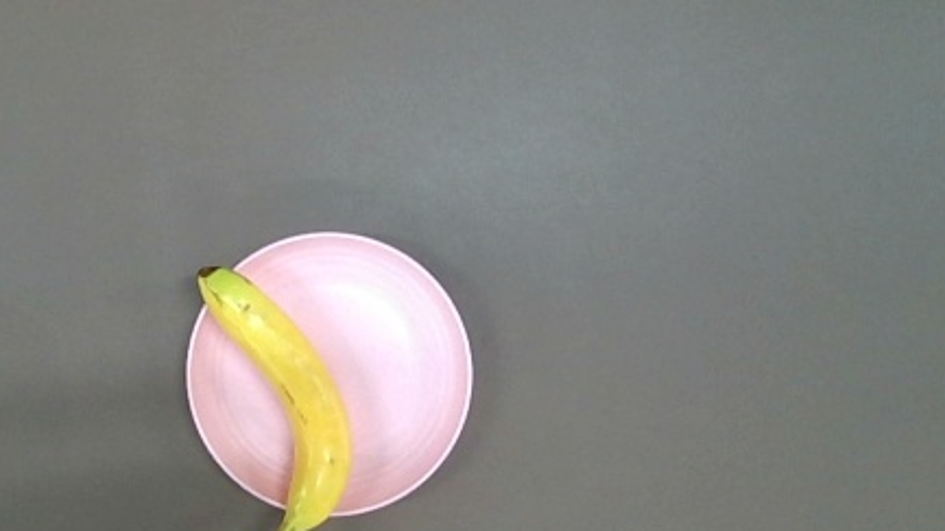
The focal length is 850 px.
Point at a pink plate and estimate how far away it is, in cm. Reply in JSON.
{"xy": [387, 333], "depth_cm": 60.0}
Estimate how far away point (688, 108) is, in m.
0.59
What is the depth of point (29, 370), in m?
0.61
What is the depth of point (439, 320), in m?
0.59
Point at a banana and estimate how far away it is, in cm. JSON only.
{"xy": [256, 324], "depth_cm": 55.3}
